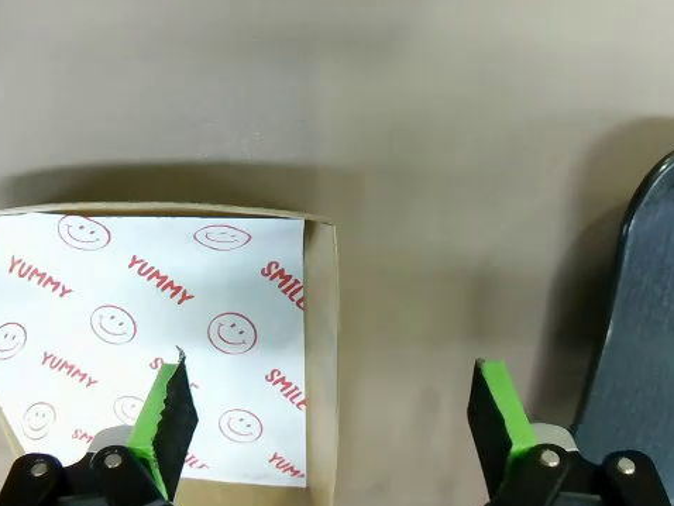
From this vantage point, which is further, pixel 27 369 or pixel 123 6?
pixel 27 369

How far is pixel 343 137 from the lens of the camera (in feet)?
0.502

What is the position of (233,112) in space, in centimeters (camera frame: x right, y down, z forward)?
(-3.2, -4.3, 15.0)

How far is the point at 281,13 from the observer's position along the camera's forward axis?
0.140 metres

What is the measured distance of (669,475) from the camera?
7.96 inches

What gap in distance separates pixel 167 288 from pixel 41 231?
1.86 inches

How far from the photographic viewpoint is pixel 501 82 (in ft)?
0.479

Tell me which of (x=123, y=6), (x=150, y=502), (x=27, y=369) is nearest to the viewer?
(x=150, y=502)

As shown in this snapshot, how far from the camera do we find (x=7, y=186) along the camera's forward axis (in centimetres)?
15.9

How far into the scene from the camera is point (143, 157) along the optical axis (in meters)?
0.155

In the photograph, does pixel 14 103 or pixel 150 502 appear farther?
pixel 14 103

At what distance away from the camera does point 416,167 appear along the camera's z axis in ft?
0.513

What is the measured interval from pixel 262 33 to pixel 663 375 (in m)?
0.201

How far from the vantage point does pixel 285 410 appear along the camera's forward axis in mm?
189

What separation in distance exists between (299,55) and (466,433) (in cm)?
15.4

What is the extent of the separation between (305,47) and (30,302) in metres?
0.130

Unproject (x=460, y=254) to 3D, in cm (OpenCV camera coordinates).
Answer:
(4.1, 0.1, 16.7)

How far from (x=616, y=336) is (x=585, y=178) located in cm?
6.4

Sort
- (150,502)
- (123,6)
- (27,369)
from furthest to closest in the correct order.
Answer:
(27,369) > (123,6) > (150,502)

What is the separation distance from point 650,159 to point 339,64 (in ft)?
0.369

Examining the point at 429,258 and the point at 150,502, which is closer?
the point at 150,502

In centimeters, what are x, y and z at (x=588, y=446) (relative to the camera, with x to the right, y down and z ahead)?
(10.9, 8.4, 19.2)

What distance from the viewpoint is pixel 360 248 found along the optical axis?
0.166m
